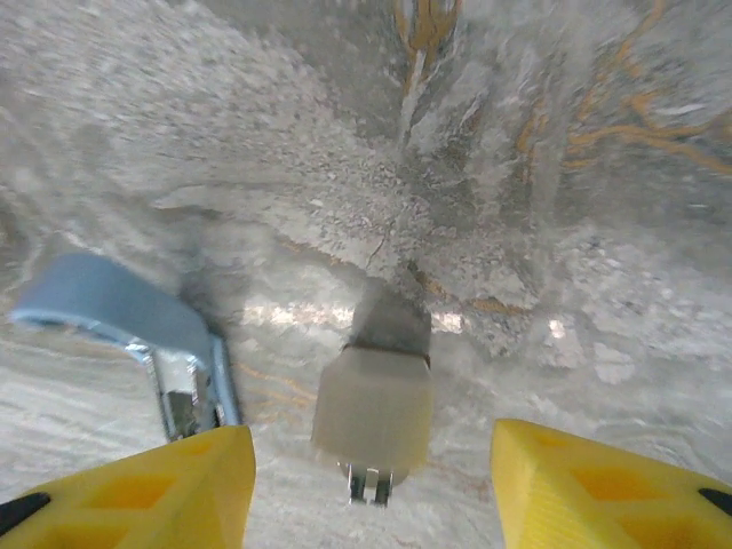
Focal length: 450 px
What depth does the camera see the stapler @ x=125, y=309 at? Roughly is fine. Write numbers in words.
Four inches
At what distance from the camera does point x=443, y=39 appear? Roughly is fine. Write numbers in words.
Four inches
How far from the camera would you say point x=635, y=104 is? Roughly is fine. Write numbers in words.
Four inches
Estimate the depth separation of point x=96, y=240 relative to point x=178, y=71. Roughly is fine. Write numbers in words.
One inch
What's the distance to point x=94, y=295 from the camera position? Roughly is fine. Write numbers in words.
Four inches
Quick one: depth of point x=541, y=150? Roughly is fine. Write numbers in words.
Five inches
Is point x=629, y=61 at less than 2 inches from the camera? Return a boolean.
False
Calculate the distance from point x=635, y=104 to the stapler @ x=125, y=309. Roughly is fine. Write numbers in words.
Five inches
